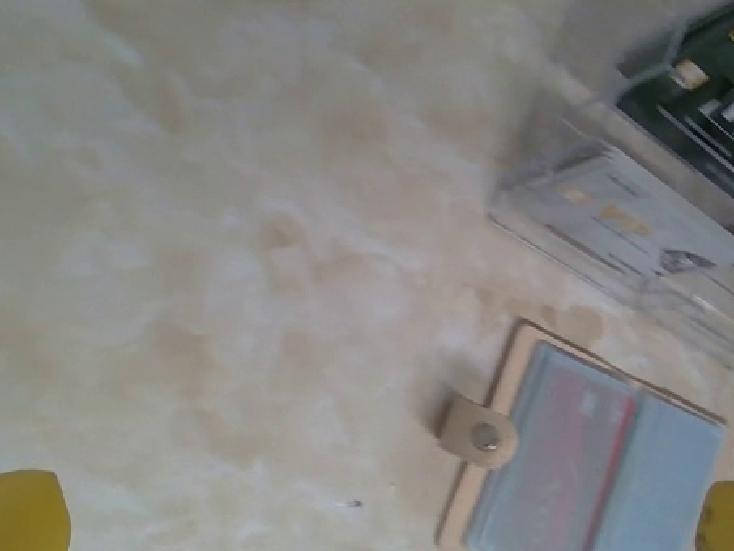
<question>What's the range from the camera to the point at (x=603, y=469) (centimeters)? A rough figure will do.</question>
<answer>The depth is 30 centimeters.</answer>
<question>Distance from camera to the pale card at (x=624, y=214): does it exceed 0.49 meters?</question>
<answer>No</answer>
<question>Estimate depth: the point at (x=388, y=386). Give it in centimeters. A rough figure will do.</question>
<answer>Depth: 26 centimeters.</answer>
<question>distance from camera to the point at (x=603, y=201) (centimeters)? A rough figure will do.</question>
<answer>Somewhere near 26 centimeters.</answer>
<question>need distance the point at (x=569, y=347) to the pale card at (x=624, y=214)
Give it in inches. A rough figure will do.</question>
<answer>Roughly 3 inches.</answer>
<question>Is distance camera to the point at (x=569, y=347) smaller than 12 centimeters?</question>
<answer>No</answer>
